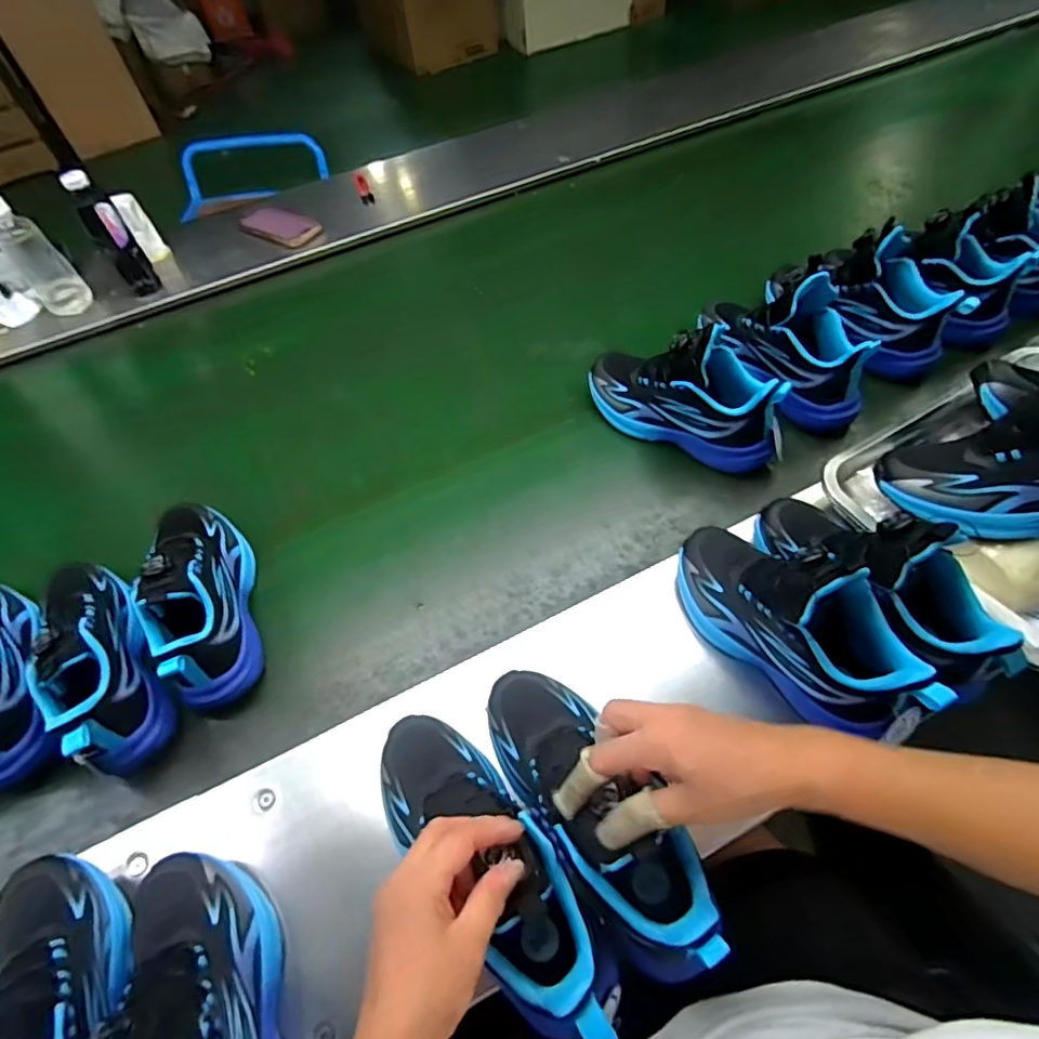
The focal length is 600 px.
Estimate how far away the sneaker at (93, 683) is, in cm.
57.5
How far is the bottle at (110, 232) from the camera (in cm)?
91.2
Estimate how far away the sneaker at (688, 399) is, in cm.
69.1
